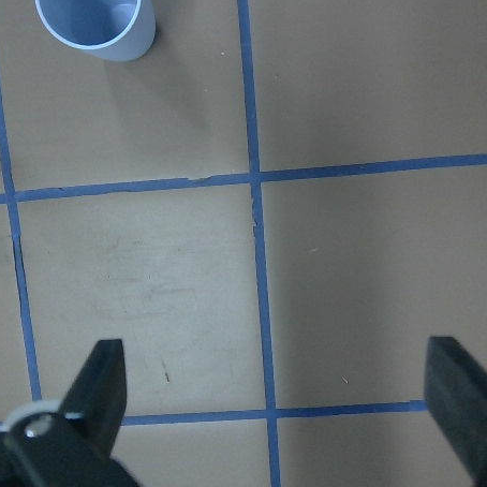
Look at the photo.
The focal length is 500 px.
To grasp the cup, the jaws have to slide left.
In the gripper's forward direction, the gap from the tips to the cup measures 13.0 inches.
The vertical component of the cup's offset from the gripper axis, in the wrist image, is 6.6 inches up.
